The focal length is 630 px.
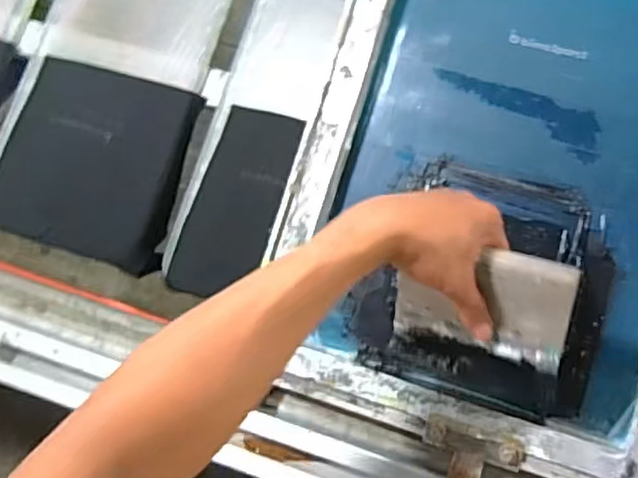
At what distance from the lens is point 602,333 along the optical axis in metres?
0.529

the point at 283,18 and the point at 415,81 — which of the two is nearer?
the point at 415,81

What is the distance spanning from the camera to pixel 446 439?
1.765 ft

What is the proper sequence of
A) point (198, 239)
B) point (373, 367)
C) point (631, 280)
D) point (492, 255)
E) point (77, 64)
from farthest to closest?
point (77, 64), point (198, 239), point (373, 367), point (631, 280), point (492, 255)

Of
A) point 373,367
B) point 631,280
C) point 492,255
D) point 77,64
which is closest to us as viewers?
point 492,255

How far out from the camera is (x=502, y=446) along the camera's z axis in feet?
1.729

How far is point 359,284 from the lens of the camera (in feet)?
1.968

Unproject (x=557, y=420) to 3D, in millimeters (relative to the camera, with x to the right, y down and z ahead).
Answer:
(204, 155, 530)

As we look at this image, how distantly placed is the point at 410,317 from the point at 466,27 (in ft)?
0.924

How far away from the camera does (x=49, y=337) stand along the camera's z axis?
0.677 metres

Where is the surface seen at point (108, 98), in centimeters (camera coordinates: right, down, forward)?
(-21.4, -15.0, 71.3)

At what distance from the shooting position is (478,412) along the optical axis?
0.539 metres

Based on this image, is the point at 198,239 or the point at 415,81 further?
the point at 198,239

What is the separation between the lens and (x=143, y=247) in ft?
2.234

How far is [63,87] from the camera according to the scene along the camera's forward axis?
72.6cm

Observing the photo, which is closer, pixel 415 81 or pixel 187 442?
pixel 187 442

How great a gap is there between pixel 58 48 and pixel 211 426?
0.508 metres

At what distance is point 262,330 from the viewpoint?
0.390 metres

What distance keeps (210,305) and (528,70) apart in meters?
0.358

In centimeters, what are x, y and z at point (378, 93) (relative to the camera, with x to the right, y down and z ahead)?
(5.8, -14.1, 60.1)

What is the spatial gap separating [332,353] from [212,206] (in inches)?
7.45

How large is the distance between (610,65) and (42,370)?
0.620 meters

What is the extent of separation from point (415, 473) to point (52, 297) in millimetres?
395
